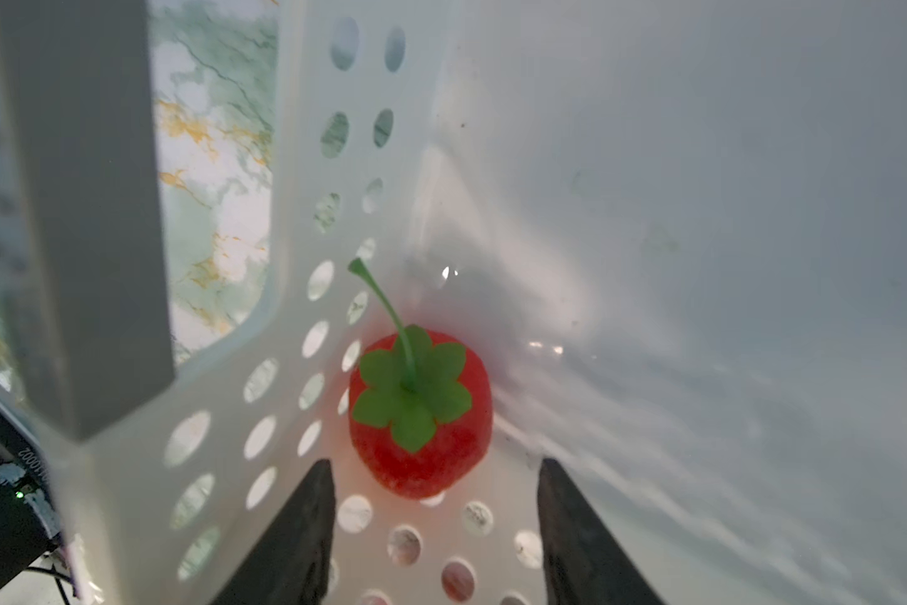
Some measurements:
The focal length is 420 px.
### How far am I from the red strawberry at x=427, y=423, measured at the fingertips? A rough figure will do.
17 mm.

